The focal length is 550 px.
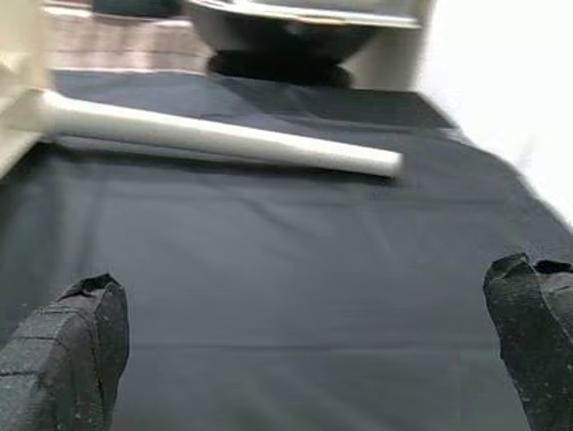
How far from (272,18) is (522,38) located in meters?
0.395

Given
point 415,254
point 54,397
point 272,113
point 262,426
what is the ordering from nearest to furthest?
point 54,397
point 262,426
point 415,254
point 272,113

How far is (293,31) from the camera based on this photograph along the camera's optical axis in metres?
0.938

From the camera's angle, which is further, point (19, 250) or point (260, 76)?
point (260, 76)

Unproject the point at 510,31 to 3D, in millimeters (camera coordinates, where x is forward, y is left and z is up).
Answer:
(721, -282, 232)

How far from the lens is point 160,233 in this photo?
47.5cm

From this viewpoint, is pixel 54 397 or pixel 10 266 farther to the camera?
pixel 10 266

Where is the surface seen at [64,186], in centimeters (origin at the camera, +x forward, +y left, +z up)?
(51.9, 21.8, 2.9)

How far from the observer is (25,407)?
0.062 metres

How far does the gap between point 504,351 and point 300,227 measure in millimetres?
430

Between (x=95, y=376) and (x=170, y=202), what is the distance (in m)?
0.452

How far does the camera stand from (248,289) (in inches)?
16.83

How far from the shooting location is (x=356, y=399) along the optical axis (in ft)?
1.131

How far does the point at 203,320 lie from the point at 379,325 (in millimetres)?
133

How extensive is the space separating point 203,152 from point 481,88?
0.408 m

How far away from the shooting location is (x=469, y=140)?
794 millimetres

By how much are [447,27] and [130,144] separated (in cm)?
53.5

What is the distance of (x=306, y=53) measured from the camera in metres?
0.984

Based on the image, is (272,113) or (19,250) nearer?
(19,250)

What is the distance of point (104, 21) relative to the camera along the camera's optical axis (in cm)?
116.0

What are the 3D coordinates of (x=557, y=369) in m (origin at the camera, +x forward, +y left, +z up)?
(0.083, -0.040, -0.023)

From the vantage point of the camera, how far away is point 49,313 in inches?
3.15

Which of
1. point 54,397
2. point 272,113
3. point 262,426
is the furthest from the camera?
point 272,113
